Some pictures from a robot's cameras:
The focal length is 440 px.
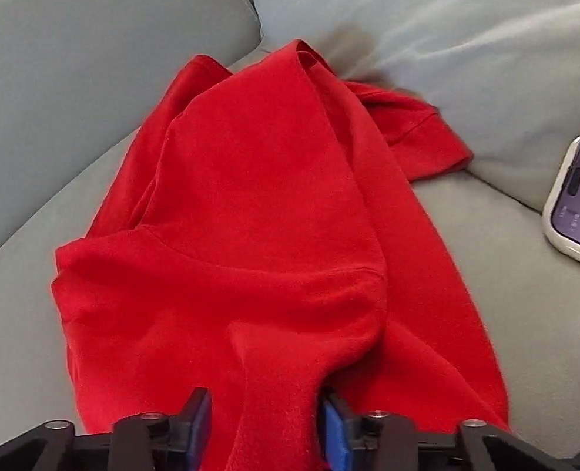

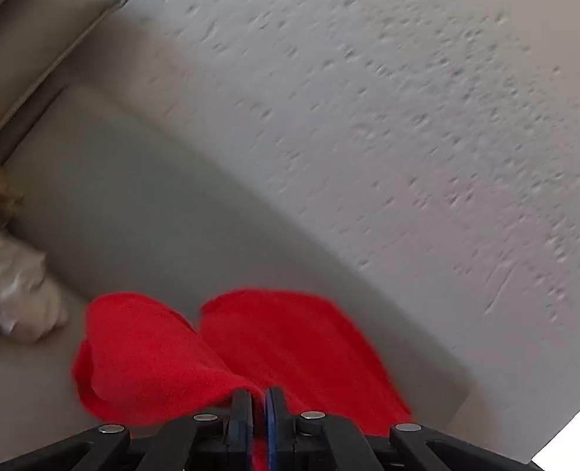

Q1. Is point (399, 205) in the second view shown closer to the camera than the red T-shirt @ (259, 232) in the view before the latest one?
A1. No

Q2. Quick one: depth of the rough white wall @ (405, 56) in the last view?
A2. 27.3in

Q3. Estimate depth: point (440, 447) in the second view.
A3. 3.2in

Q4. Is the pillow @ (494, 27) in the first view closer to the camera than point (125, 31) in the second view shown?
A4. Yes

